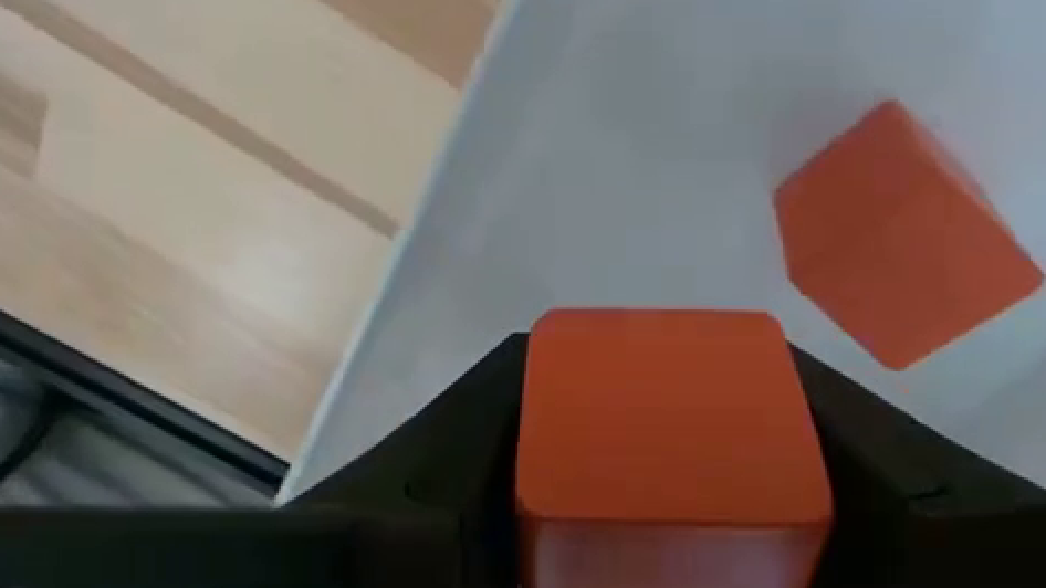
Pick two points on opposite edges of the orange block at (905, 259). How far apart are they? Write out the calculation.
Real span ~ 4.3 cm
Edges: (820, 151), (964, 333)
Apparent span = sqrt((964 - 820)**2 + (333 - 151)**2) = 232 px
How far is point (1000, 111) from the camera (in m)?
0.133
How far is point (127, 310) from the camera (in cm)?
19.8
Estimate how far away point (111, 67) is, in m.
0.158
